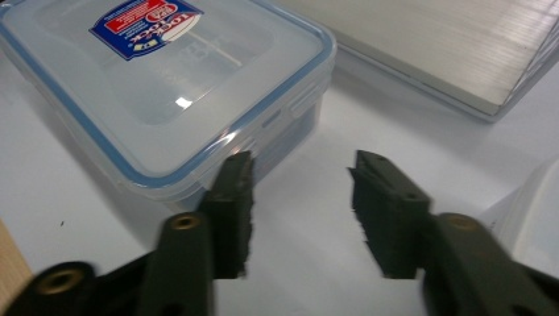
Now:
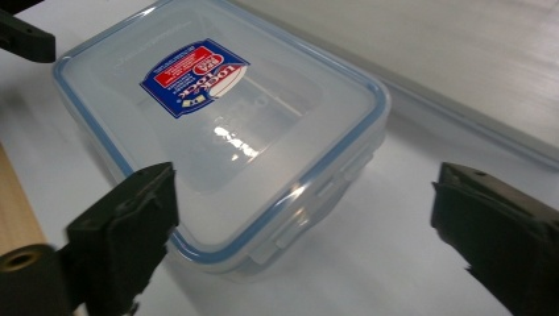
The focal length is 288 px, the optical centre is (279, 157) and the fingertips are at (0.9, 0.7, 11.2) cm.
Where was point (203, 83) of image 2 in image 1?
[156, 29]
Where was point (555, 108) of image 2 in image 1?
[486, 68]
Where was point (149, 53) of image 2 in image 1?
[99, 2]
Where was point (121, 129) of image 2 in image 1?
[68, 71]
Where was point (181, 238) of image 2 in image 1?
[128, 166]
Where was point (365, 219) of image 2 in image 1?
[317, 168]
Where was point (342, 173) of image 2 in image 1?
[289, 109]
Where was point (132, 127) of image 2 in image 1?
[79, 68]
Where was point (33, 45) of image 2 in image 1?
out of view
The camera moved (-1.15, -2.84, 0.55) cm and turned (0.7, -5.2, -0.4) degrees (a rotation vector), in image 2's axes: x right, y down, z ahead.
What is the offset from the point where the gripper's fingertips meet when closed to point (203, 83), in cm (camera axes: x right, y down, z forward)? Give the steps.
Same point in image 1: (156, 29)
Lens distortion: small
With the camera's turn undone = (156, 29) rotated by (-0.7, 5.2, 0.4) degrees = (187, 37)
Disparity in y = 37 − 83 = -46 px
Pixels from centre = 37 − 157 = -120 px
Depth = (focal length × move down − pixels from centre × move ahead) / disparity = (288 × (-2.84) − (-120) × 0.55) / (-46) = (-817.92 − (-66)) / (-46) = -751.92 / (-46) = 16.3 cm
Right of the camera = (x − centre x) × depth / focal length = (203 − 279) × 16.3 / 288 = -4.3 cm
Down from the camera = (y − centre y) × depth / focal length = (83 − 157) × 16.3 / 288 = -4.2 cm
From the fingertips = (right, down, depth) − fingertips = (-4.3, -4.2, 16.3) − (0.9, 0.7, 11.2) = (-5.2, -4.9, 5.1) cm
Would the fingertips close on that exact spot? no
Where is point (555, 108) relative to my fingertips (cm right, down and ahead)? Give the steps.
Same point in image 1: (486, 68)
Lens distortion: small
With the camera's turn undone = (486, 68) rotated by (-0.7, 5.2, 0.4) degrees = (528, 67)
Disparity in y = 67 − 108 = -41 px
Pixels from centre = 67 − 157 = -90 px
Depth = (focal length × move down − pixels from centre × move ahead) / disparity = (288 × (-2.84) − (-90) × 0.55) / (-41) = (-817.92 − (-49.5)) / (-41) = -768.42 / (-41) = 18.7 cm
Right of the camera ≈ 18.1 cm
Down from the camera ≈ -3.2 cm
From the fingertips = (right, down, depth) − fingertips = (18.1, -3.2, 18.7) − (0.9, 0.7, 11.2) = (17.2, -3.9, 7.5) cm
Would the fingertips close on that exact spot? no
